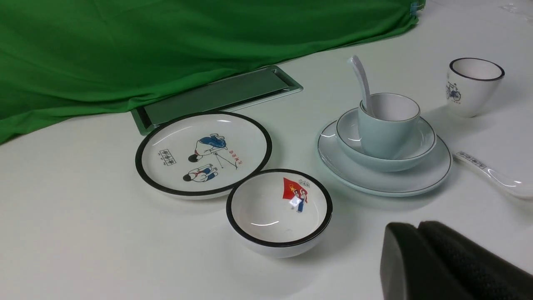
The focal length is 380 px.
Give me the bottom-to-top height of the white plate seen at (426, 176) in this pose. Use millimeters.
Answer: It stands 16 mm high.
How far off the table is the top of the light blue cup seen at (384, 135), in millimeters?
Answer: It reaches 92 mm.
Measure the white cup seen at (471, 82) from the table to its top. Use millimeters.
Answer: I'd say 77 mm.
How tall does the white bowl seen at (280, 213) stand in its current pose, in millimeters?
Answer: I'd say 56 mm.
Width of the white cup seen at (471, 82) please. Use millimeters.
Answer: 72 mm
